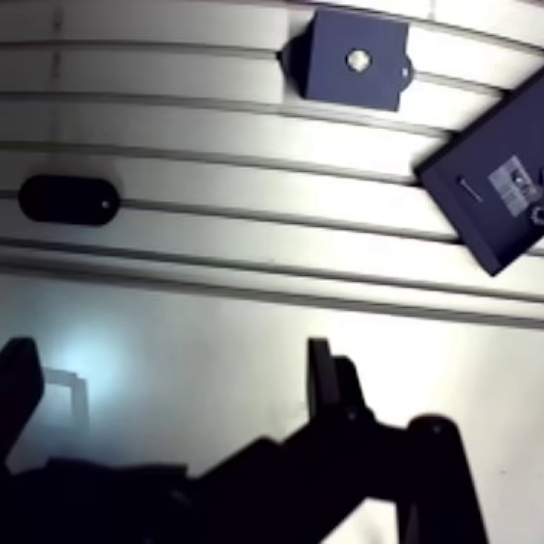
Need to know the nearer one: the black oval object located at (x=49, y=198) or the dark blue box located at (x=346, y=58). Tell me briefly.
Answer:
The dark blue box is the nearer one.
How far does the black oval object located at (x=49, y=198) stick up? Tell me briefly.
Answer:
I'd say 2.0 cm.
